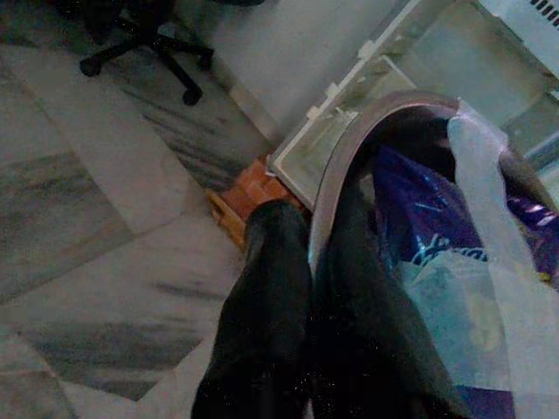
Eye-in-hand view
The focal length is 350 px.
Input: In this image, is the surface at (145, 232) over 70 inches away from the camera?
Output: nope
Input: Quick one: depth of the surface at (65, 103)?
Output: Maybe 39.8 inches.
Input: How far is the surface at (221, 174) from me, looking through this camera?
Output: It's about 47.6 inches away.
